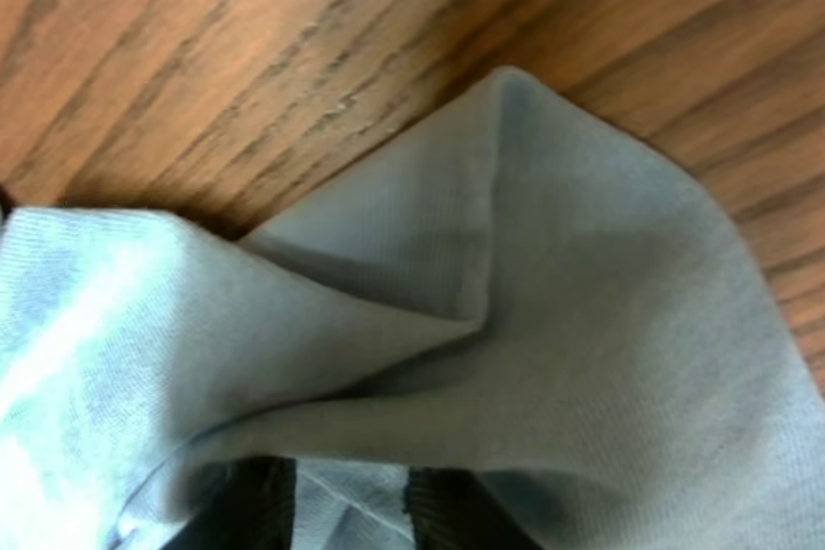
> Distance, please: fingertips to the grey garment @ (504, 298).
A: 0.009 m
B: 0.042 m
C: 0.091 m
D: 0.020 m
B
